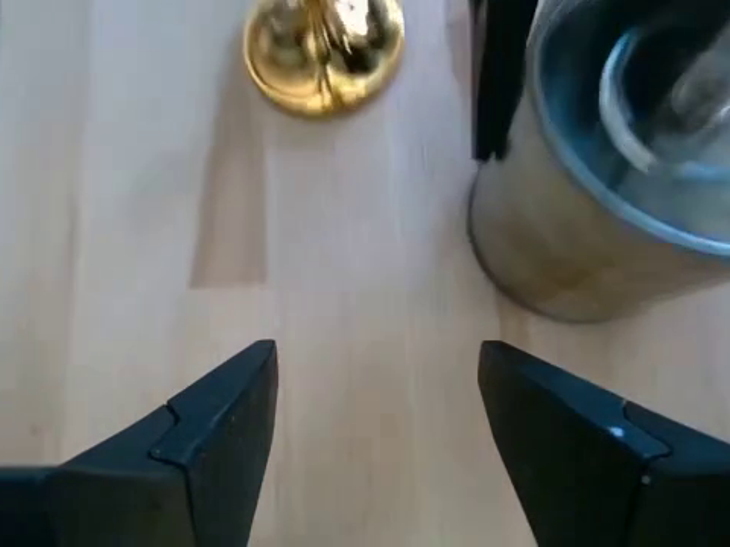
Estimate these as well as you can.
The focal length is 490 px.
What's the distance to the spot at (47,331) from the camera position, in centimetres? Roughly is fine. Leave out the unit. 19
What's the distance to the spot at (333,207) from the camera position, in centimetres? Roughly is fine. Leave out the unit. 19
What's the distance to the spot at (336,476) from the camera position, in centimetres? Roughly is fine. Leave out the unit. 17
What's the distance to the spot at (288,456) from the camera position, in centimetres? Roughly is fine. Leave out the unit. 17
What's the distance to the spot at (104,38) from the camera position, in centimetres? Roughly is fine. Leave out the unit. 22
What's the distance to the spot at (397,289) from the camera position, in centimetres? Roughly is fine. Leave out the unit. 18
